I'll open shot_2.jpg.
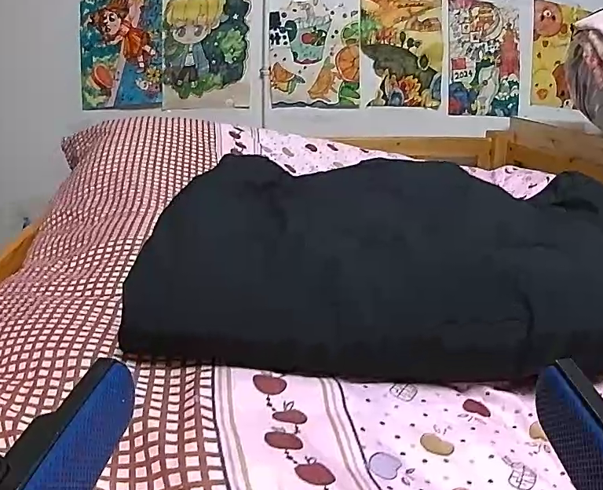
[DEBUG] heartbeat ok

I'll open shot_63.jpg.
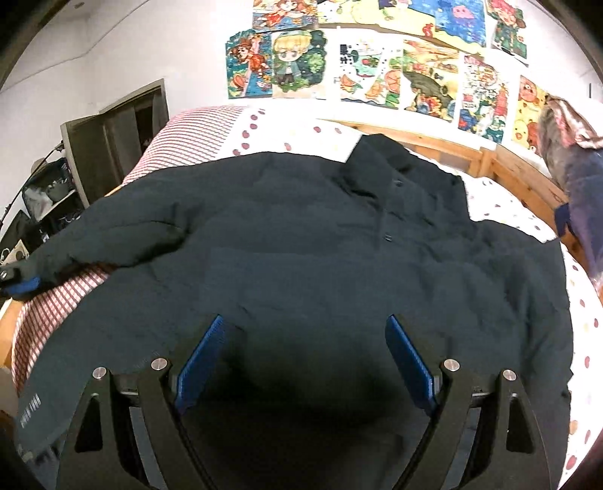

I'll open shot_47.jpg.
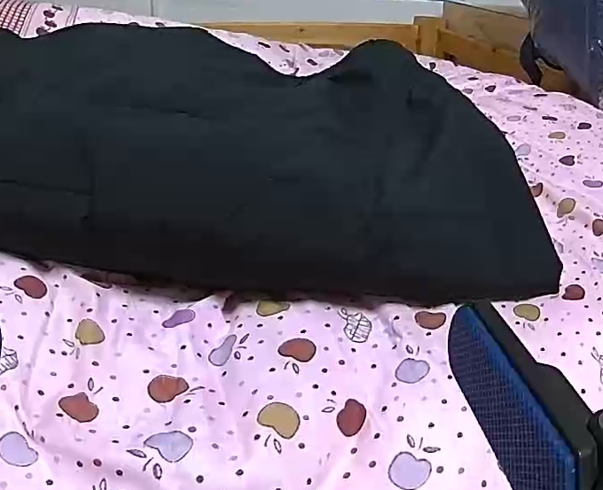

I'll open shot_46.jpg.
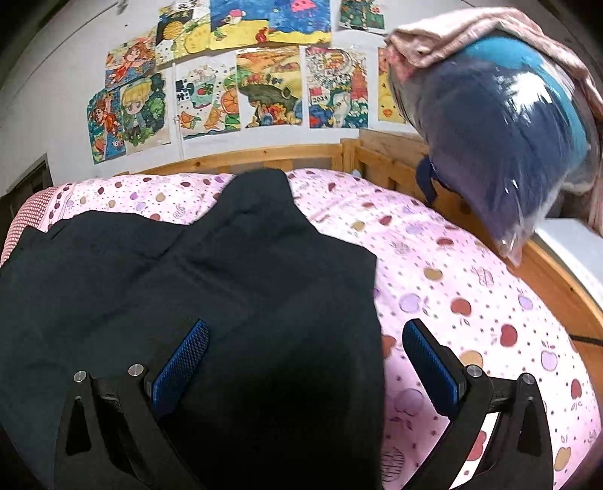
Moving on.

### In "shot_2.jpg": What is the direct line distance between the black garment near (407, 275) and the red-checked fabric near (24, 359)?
267 mm

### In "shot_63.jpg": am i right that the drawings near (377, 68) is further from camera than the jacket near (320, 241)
yes

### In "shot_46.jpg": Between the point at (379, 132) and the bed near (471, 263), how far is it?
692 mm

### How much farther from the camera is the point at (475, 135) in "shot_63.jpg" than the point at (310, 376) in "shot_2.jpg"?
447 mm

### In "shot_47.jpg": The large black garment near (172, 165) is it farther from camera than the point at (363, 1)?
no

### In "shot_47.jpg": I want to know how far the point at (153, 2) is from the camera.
1262 mm

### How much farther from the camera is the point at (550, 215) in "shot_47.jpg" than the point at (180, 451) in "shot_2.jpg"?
194 mm

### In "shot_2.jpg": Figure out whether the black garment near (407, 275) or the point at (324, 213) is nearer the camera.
the black garment near (407, 275)

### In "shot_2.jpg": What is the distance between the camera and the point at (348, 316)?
290 mm

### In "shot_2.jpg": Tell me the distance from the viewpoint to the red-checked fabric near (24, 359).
292 mm

